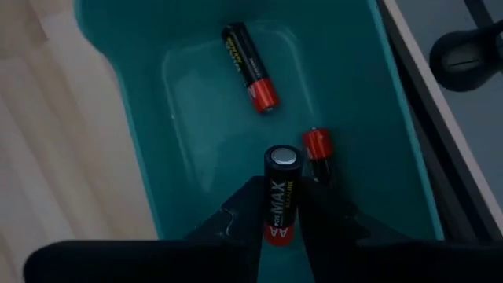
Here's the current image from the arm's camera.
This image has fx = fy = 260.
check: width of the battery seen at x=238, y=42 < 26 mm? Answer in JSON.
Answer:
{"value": true}
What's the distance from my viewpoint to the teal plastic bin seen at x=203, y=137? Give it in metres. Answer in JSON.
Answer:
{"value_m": 0.144}
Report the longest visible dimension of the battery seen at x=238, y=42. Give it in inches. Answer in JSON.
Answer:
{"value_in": 2.0}
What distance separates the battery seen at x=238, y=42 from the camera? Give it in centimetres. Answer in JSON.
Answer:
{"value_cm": 13.6}
